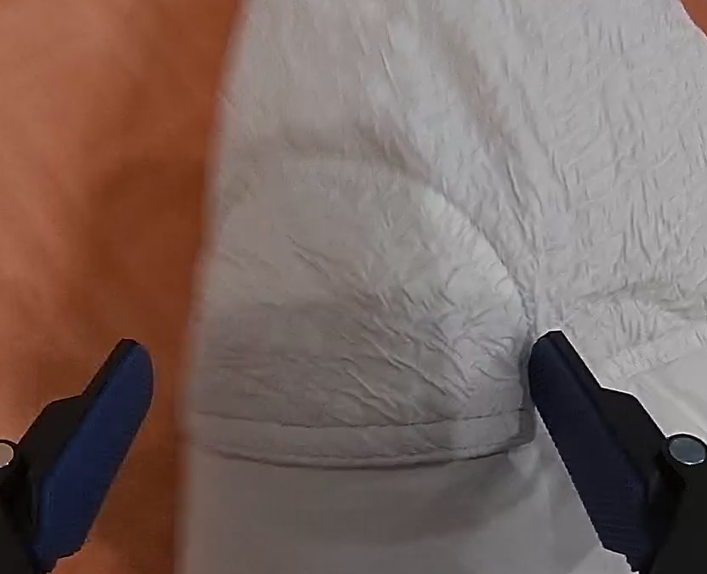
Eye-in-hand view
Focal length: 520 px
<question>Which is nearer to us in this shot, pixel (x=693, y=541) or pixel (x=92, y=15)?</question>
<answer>pixel (x=693, y=541)</answer>
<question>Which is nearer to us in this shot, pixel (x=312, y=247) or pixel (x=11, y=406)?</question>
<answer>pixel (x=312, y=247)</answer>
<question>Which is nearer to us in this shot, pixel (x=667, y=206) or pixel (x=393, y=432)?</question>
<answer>pixel (x=393, y=432)</answer>
